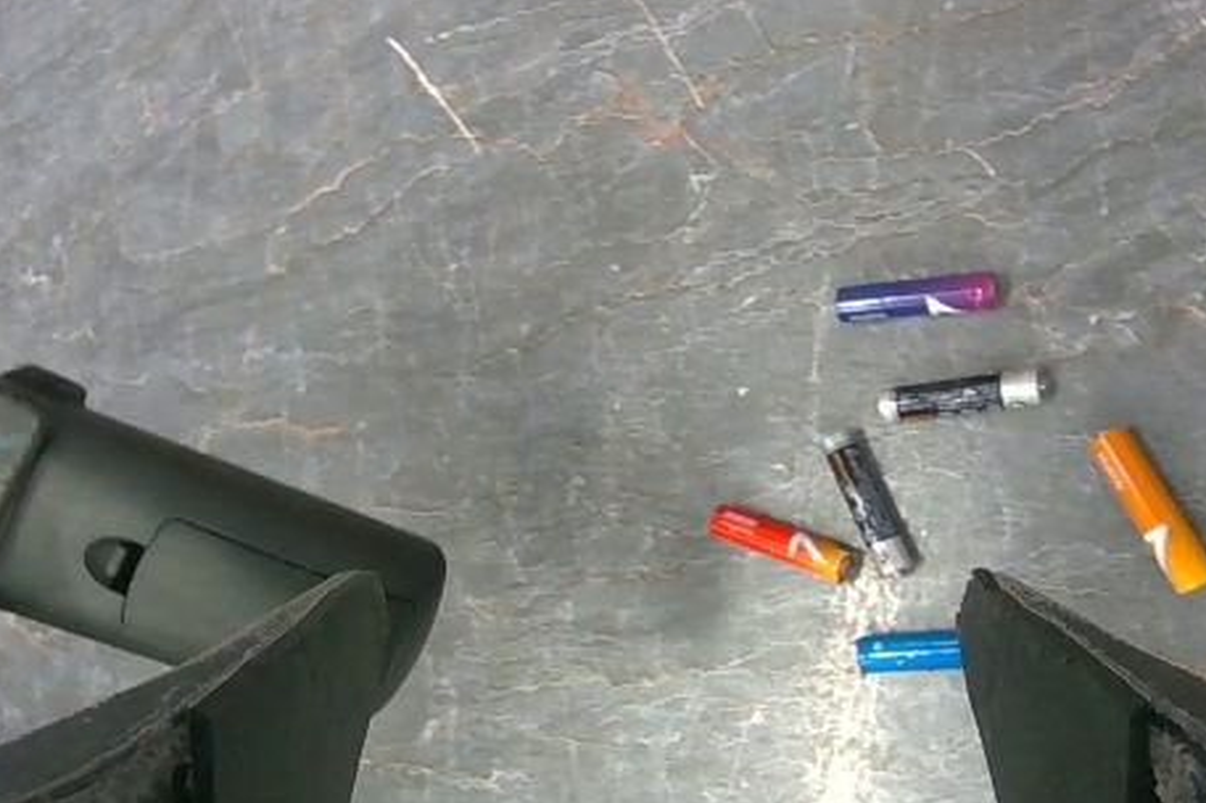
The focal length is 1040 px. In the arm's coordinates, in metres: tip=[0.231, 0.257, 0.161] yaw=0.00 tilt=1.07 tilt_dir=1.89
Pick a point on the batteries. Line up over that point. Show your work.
Batteries: at (872, 500)
Spot straight below the gripper: (942, 590)
Offset right in the image: about -0.016 m
Offset up in the image: about 0.024 m
Image right, in the arm's axes = (cos(yaw), sin(yaw)) = (cos(0.00), sin(0.00)) = (1.000, 0.000)
Image up, in the arm's axes = (-sin(yaw), cos(yaw)) = (0.000, 1.000)
Move = offset right * image right + offset up * image up = -0.016 * (1.000, 0.000) + 0.024 * (0.000, 1.000) = (-0.016, 0.024) m
Target = tip + move = (0.231, 0.257) + (-0.016, 0.024) = (0.215, 0.281) m
Length of the move = sqrt((-0.016)^2 + 0.024^2) = 0.029 m
Lined up to begin with (within 0.02 m)? 0.029 >= 0.02, so no
